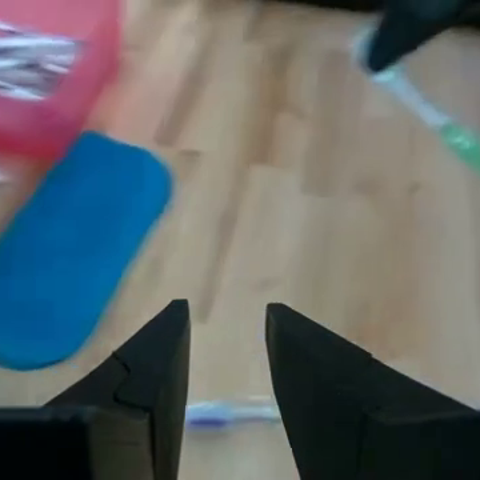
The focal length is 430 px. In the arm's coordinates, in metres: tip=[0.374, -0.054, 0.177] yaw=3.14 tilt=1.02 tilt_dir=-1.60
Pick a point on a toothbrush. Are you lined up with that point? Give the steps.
Toothbrush: at (218, 414)
Where the gripper would land, going straight down: (196, 462)
Offset right in the image ≈ 0.013 m
Offset up in the image ≈ 0.026 m
Image right, in the arm's axes = (cos(yaw), sin(yaw)) = (cos(3.14), sin(3.14)) = (-1.000, 0.002)
Image up, in the arm's axes = (-sin(yaw), cos(yaw)) = (-0.002, -1.000)
Move = offset right * image right + offset up * image up = 0.013 * (-1.000, 0.002) + 0.026 * (-0.002, -1.000) = (-0.013, -0.026) m
Target = tip + move = (0.374, -0.054) + (-0.013, -0.026) = (0.361, -0.080) m
Distance to move = sqrt((-0.013)^2 + (-0.026)^2) = 0.029 m
Lined up (within 0.02 m)? 0.029 >= 0.02, so no
